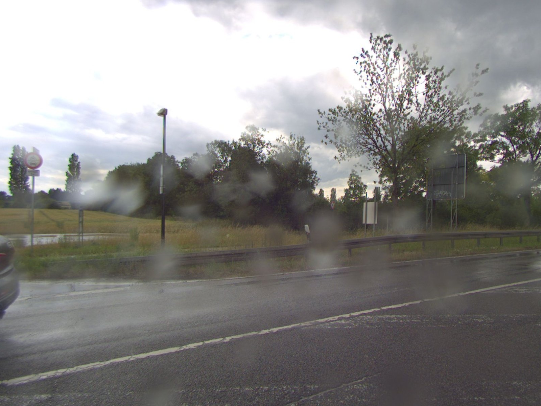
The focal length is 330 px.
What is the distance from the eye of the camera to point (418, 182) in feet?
127

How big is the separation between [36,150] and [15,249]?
10.8m

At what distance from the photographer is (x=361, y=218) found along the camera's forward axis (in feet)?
53.5

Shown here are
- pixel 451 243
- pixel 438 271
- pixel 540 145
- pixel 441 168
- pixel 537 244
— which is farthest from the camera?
pixel 540 145

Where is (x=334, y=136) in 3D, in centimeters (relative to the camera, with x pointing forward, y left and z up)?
(2271, -441, 436)

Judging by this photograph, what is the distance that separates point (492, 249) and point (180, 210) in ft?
154

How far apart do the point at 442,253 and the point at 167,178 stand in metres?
52.1

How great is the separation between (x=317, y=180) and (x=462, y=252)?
25723 millimetres

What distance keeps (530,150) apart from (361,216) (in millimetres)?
21192

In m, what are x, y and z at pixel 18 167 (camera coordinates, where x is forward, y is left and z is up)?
(11.90, 8.88, 1.21)

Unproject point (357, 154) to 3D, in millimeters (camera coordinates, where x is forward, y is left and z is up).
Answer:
(24790, -6508, 3514)

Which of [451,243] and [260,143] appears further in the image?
[260,143]

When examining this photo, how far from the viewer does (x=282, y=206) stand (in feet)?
114

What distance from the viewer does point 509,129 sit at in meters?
26.4

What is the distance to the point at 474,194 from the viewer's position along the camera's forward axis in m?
54.4

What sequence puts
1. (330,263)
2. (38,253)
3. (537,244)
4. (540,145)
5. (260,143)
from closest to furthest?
(38,253) < (330,263) < (537,244) < (540,145) < (260,143)

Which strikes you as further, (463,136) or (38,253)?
(463,136)

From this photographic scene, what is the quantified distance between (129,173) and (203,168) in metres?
31.9

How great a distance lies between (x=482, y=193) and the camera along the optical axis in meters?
54.3

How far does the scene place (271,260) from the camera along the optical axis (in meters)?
9.20

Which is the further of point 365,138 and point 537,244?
point 365,138

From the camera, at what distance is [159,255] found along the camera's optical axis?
28.3 ft

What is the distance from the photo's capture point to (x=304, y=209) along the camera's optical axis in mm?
36709
